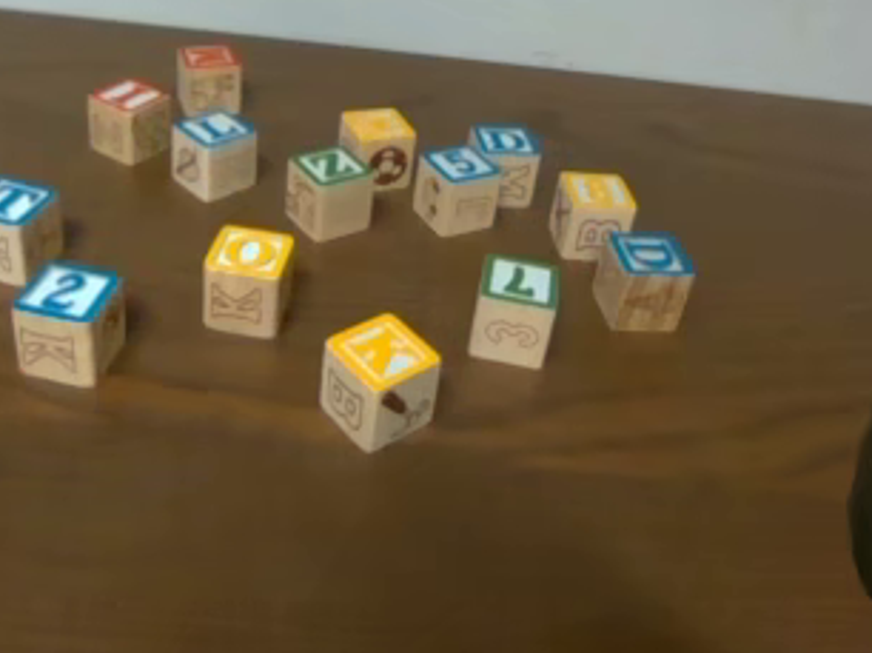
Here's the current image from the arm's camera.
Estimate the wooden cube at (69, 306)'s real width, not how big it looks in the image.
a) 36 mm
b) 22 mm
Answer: a)
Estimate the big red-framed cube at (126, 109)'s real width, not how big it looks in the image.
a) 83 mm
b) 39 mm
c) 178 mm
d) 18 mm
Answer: b)
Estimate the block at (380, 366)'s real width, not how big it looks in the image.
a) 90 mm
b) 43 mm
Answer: b)
